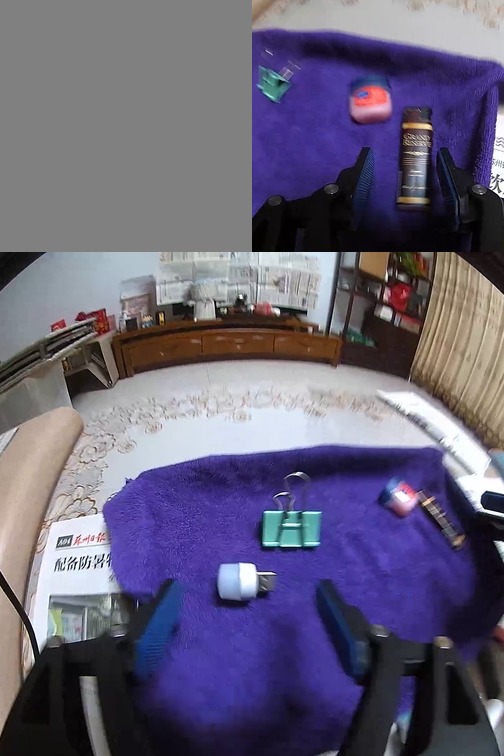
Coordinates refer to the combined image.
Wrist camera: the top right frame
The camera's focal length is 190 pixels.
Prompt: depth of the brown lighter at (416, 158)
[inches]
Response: 5.3 in

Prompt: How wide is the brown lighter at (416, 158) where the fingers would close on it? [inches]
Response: 0.9 in

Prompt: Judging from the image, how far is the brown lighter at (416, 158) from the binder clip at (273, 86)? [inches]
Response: 6.4 in

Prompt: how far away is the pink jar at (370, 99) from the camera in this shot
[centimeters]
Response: 15.0 cm

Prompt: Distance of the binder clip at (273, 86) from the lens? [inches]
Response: 6.7 in

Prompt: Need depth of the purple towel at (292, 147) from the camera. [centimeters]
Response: 14.9 cm

